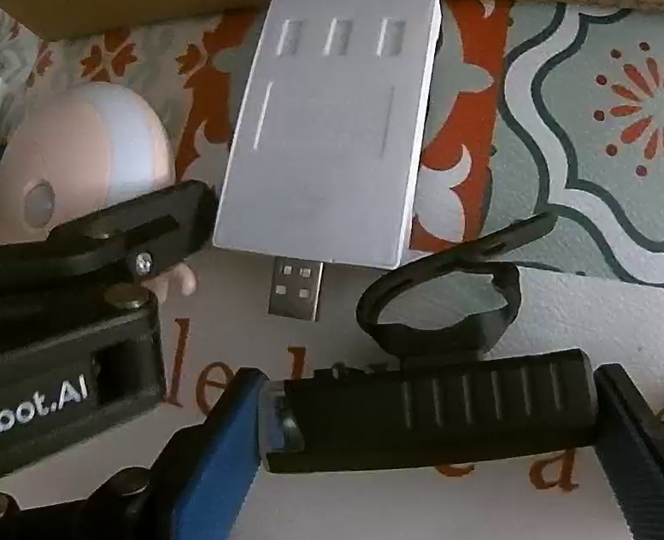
**Question:** Need depth of point (502, 182) from the camera. In centimetres, please.
**Answer:** Approx. 12.7 cm

**Question:** Which of point (561, 404) and point (243, 516) is at the greater distance from the camera?
**Answer:** Point (243, 516)

**Question:** Point (243, 516) to point (167, 158), how far? In centimetres, please.
**Answer:** Approx. 10.1 cm

**Question:** Depth reading at point (500, 143)? In centimetres, please.
**Answer:** Approx. 12.8 cm

**Question:** Based on this photo, what's the distance between point (320, 339) and point (288, 190)? In centimetres, please.
**Answer:** Approx. 3.9 cm

**Question:** Need depth of point (288, 190) from the camera. In centimetres, please.
**Answer:** Approx. 12.5 cm

**Question:** i need the depth for point (320, 339)
In centimetres, please.
**Answer:** Approx. 13.5 cm

